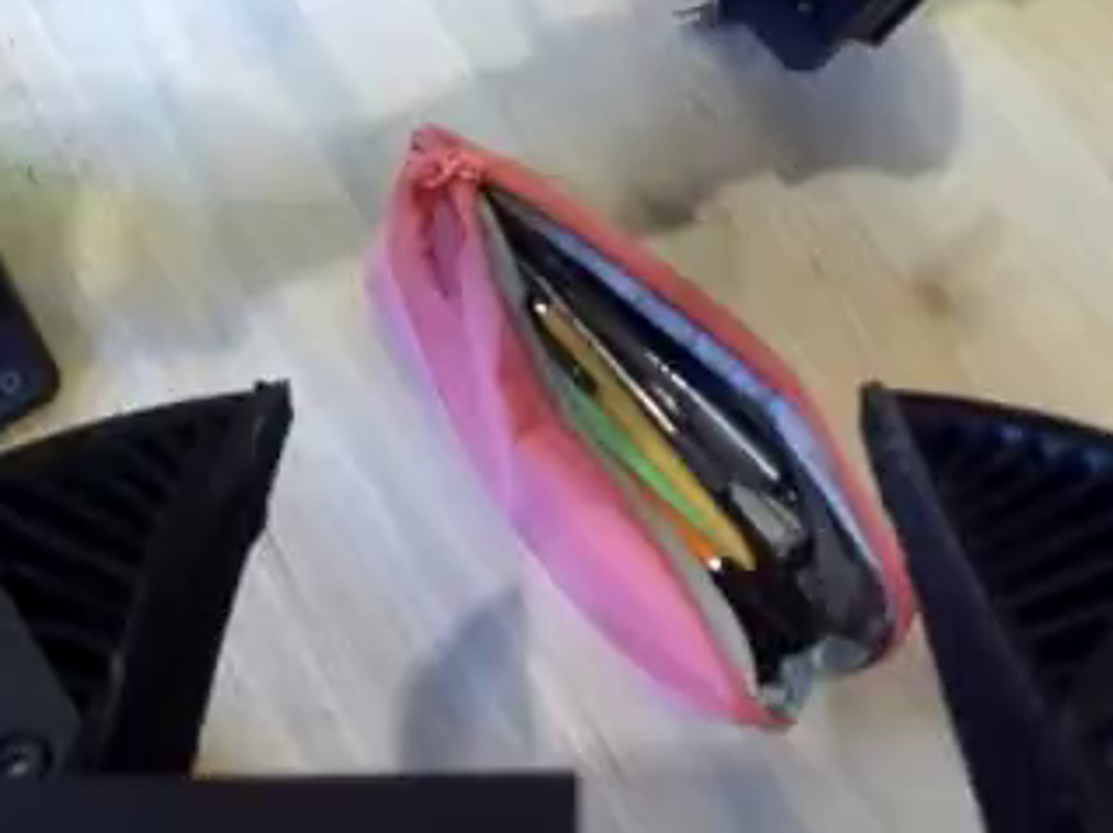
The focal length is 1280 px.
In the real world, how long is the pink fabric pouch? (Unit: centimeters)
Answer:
21.7cm
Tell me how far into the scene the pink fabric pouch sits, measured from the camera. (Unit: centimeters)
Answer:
38.7cm
